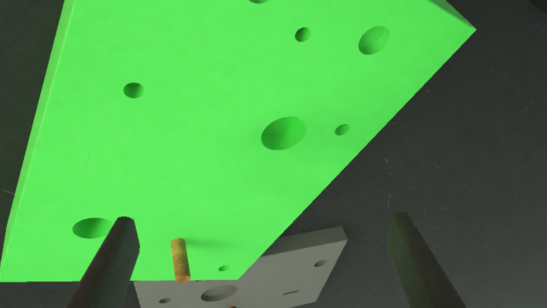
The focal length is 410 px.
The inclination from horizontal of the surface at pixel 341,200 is 0°.
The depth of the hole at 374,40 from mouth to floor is 0.5 centimetres.
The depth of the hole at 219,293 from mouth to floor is 0.5 centimetres.
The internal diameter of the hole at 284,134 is 2.1 centimetres.
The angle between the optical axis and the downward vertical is 52°.
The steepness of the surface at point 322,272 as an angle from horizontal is 0°.
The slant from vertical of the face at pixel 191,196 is 90°.
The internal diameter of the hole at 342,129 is 0.7 centimetres.
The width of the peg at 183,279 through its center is 0.8 centimetres.
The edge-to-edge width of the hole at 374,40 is 1.3 centimetres.
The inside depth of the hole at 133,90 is 0.6 centimetres.
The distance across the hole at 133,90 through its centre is 0.7 centimetres.
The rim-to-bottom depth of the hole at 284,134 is 1.0 centimetres.
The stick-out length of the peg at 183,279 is 2.2 centimetres.
